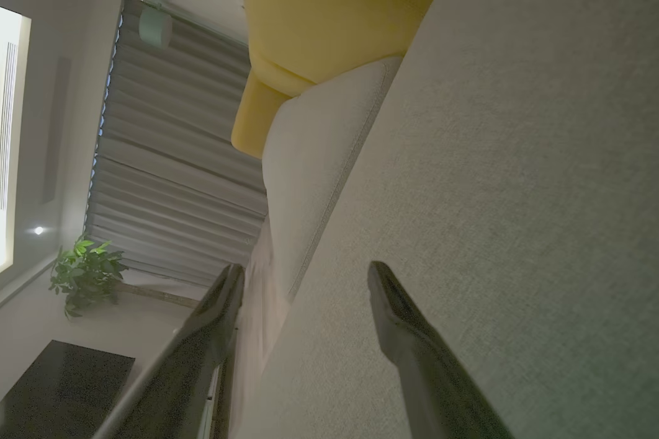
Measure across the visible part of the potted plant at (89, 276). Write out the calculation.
Physical size ≈ 63.4 cm
Endpoints: (72, 248), (105, 302)
Size in the image = √((105 − 72)² + (302 − 248)²) = 63 px
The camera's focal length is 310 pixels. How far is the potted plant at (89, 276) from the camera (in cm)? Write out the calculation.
Distance from the camera = focal length × physical size ÷ size in the image = 310 × 63.4 ÷ 63 = 312.0 cm
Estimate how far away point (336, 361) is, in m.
0.270
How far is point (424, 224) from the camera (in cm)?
21.8
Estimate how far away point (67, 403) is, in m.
2.196
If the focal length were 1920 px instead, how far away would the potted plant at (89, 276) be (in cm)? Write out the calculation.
Distance from the camera = focal length × physical size ÷ size in the image = 1920 × 63.4 ÷ 63 = 1932.2 cm
